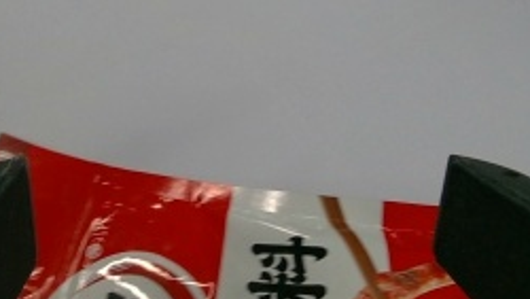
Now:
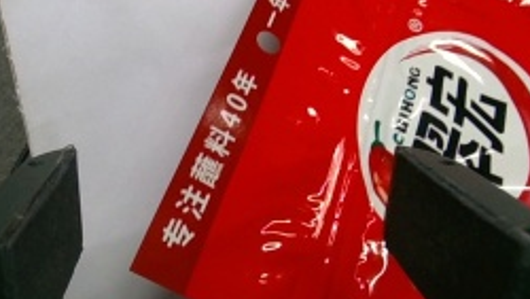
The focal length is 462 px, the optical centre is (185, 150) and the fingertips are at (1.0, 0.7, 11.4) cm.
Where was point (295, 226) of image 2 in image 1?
out of view
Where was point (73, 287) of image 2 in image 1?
out of view
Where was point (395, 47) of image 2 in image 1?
[66, 283]
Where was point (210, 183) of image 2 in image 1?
out of view
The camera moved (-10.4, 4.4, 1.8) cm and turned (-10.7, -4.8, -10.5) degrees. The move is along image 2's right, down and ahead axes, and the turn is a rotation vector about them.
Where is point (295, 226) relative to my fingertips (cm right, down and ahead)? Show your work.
Same point in image 1: out of view, so can't triangulate
Depth by eye ≈ 13.0 cm
Right of the camera = (x − centre x) × depth / focal length = (295 − 185) × 13.0 / 462 = 3.1 cm
Down from the camera = (y − centre y) × depth / focal length = (226 − 150) × 13.0 / 462 = 2.1 cm
Offset = (right, down, depth) − fingertips = (3.1, 2.1, 13.0) − (1.0, 0.7, 11.4) = (2.1, 1.4, 1.6) cm
Would closing now pinch that exact spot? no
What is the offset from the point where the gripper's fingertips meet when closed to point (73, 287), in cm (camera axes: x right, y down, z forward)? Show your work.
Same point in image 1: out of view, so can't triangulate
Depth by eye ≈ 12.9 cm
Right of the camera = (x − centre x) × depth / focal length = (73 − 185) × 12.9 / 462 = -3.1 cm
Down from the camera = (y − centre y) × depth / focal length = (287 − 150) × 12.9 / 462 = 3.8 cm
Offset = (right, down, depth) − fingertips = (-3.1, 3.8, 12.9) − (1.0, 0.7, 11.4) = (-4.1, 3.1, 1.5) cm
Would closing now pinch that exact spot? no
